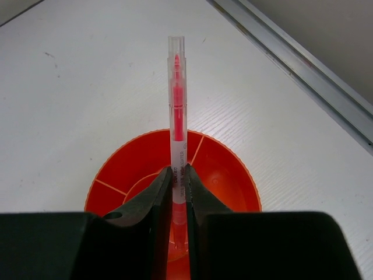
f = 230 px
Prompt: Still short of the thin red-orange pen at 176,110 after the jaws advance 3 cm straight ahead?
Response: no

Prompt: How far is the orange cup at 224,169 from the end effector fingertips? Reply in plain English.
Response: The orange cup at 224,169 is located 7.1 cm from the end effector's fingertips.

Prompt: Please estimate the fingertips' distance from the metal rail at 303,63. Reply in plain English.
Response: The distance separating the metal rail at 303,63 from the fingertips is 28.8 cm.

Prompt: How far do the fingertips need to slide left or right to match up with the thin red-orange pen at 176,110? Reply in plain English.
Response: I need to move sideways to line up with the thin red-orange pen at 176,110, and the move is 0.1 cm to the left.

